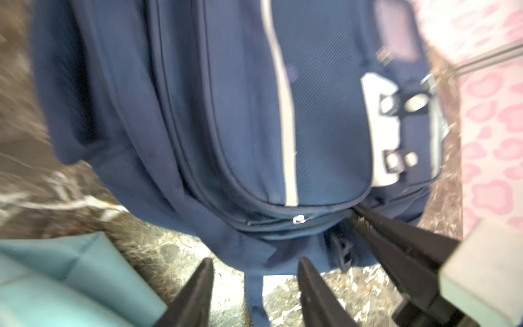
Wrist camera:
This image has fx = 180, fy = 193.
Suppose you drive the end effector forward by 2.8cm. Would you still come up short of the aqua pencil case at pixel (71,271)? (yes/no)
No.
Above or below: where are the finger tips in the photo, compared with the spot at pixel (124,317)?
Above.
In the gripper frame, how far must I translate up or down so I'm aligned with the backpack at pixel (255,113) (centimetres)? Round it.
Up 6cm.
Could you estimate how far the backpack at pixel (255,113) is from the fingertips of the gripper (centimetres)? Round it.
8cm.
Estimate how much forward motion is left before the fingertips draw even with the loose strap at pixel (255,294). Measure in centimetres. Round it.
6cm.
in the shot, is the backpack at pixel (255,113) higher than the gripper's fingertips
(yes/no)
Yes.
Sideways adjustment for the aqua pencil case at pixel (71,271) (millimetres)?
Left 121mm.
